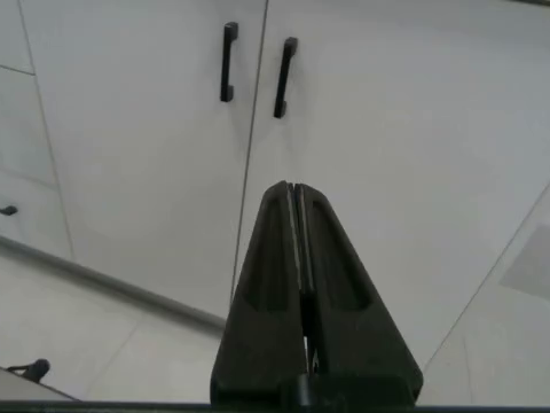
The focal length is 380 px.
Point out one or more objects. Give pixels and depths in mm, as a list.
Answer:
- double cabinet doors (250, 80): 525 mm

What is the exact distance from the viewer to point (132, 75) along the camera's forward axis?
56.4 centimetres

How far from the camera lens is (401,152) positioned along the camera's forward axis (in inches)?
20.61

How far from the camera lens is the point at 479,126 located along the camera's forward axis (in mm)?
477

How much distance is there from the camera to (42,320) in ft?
2.749

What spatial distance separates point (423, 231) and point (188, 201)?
15.78 inches

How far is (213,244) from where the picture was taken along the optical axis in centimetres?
72.6

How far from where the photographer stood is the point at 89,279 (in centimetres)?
94.4

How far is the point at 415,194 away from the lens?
55.4 centimetres

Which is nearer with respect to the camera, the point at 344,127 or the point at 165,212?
the point at 344,127

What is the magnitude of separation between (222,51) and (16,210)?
26.24 inches

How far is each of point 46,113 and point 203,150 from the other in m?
0.305

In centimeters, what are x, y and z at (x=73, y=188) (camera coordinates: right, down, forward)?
(-40.9, -3.6, 74.6)

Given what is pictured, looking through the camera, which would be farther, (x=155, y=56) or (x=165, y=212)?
(x=165, y=212)

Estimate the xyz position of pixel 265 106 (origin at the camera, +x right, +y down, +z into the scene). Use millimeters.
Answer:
(-15, -146, 545)

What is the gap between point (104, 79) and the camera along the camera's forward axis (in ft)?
1.908

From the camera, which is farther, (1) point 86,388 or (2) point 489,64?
(1) point 86,388

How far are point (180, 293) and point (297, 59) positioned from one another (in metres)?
0.582
